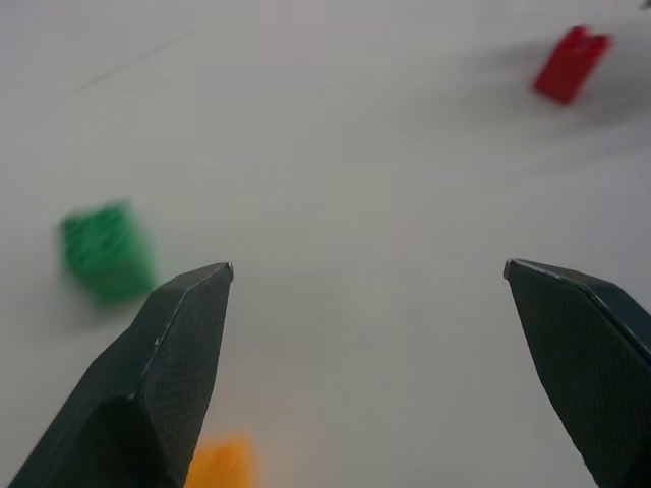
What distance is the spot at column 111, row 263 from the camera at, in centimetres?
17.5 centimetres
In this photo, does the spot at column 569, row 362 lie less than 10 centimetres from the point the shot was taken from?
yes
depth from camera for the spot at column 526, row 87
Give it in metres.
0.286 metres
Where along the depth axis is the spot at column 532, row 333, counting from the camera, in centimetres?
9.0 centimetres
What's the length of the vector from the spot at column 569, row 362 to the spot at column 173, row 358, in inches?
2.8 inches
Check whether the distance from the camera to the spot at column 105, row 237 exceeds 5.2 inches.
yes
